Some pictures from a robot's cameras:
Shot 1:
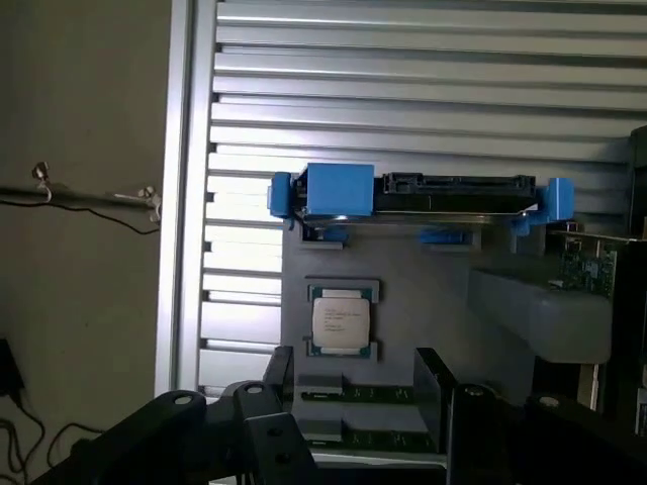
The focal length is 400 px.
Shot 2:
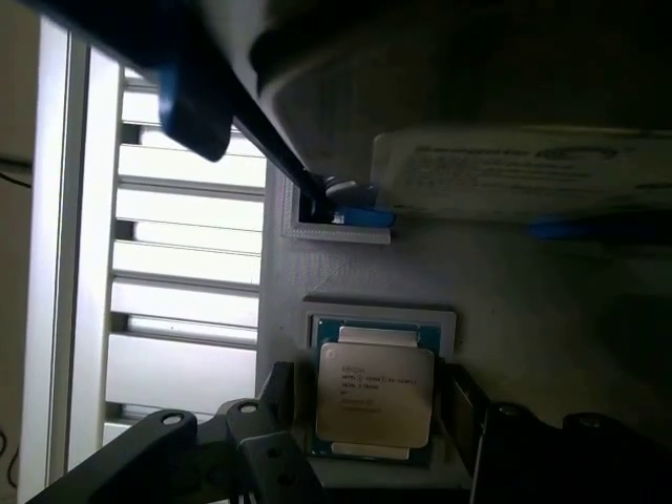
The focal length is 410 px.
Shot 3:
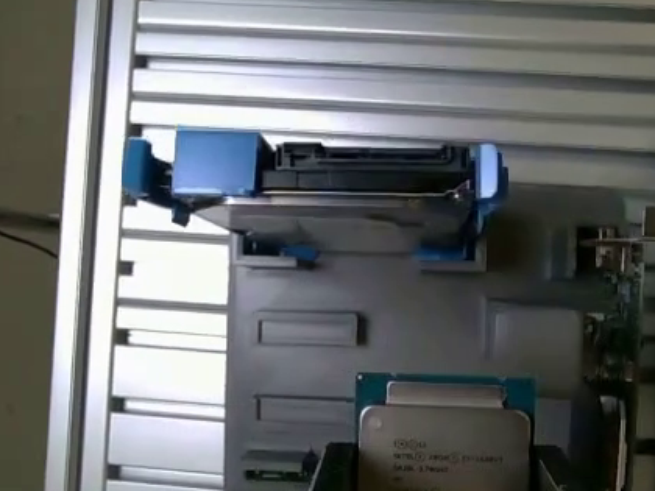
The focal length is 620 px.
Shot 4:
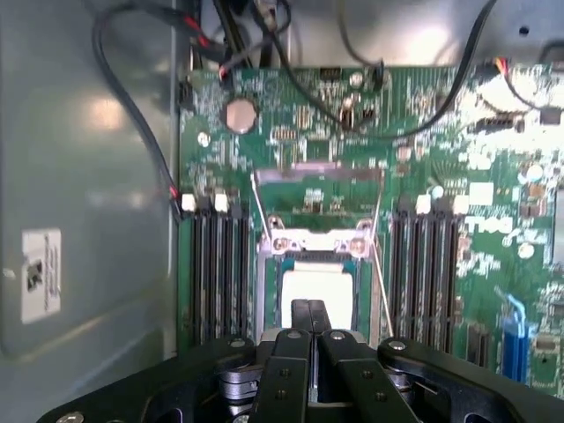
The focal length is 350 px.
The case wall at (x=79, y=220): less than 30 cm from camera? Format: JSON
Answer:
{"answer": true}
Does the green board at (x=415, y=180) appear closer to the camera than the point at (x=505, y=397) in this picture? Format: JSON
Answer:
{"answer": false}
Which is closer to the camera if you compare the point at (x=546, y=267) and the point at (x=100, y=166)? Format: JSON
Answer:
{"answer": "point at (x=100, y=166)"}
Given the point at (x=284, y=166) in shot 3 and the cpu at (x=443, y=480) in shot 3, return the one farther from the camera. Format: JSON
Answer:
{"answer": "point at (x=284, y=166) in shot 3"}
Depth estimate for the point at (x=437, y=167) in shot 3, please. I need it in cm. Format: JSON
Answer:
{"answer_cm": 18.7}
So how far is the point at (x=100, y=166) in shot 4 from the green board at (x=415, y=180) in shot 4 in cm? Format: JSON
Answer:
{"answer_cm": 16.9}
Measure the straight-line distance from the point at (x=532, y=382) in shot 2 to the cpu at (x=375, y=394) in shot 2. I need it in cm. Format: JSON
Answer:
{"answer_cm": 6.4}
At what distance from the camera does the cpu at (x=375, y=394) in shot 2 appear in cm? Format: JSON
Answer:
{"answer_cm": 14.9}
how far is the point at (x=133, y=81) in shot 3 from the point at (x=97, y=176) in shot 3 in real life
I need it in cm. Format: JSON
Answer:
{"answer_cm": 5.9}
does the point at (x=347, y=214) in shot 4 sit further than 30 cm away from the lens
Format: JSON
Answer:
{"answer": false}
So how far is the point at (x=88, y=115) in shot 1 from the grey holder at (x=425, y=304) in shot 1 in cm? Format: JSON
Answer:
{"answer_cm": 124.3}
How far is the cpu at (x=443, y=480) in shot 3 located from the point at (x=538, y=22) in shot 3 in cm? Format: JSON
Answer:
{"answer_cm": 28.6}
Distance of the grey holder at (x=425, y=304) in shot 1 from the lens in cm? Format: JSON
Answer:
{"answer_cm": 30.6}
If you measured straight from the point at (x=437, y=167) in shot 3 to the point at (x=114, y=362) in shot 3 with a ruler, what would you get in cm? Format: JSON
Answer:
{"answer_cm": 25.5}
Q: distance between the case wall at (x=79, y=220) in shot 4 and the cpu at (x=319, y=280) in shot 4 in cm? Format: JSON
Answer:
{"answer_cm": 13.1}
